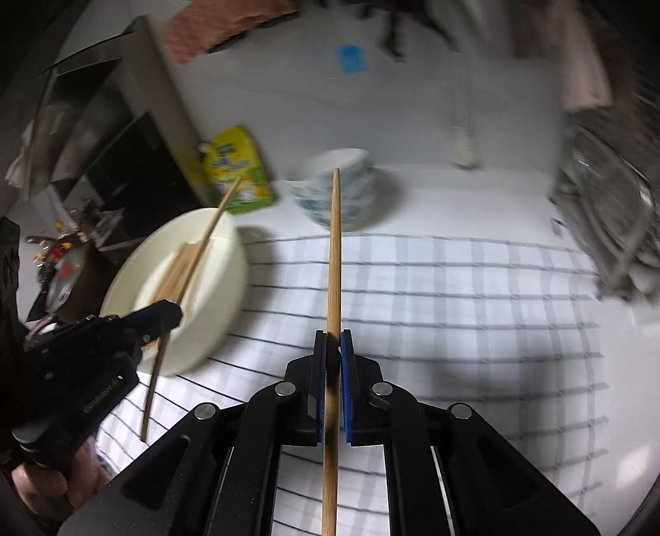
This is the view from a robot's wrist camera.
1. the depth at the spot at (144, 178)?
411 millimetres
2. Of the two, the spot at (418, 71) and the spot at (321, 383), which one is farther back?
the spot at (418, 71)
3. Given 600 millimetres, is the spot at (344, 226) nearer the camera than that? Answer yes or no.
yes
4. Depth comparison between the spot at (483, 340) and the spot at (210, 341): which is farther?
the spot at (210, 341)
